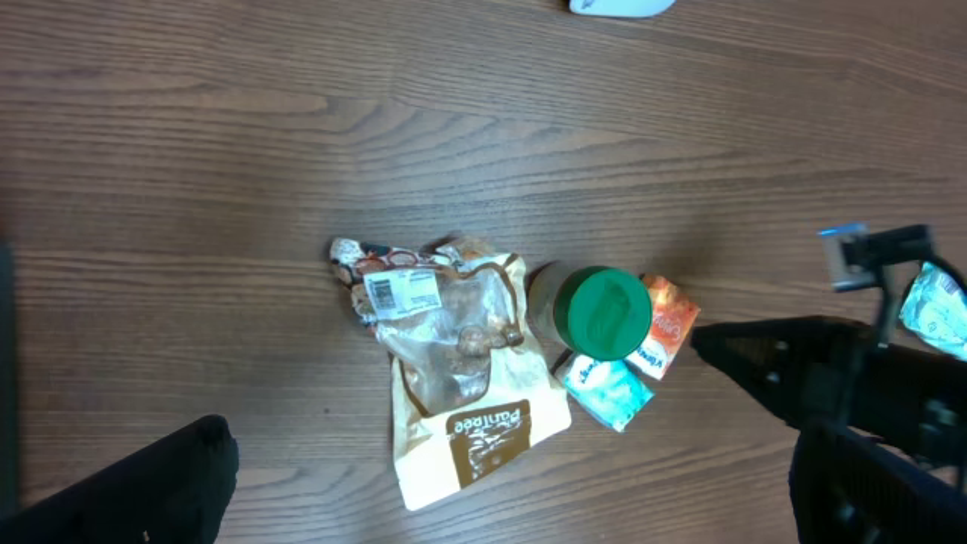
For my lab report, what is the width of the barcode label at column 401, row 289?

About 4.8 centimetres.

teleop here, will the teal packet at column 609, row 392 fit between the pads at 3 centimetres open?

no

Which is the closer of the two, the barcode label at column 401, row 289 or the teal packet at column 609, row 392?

That's the barcode label.

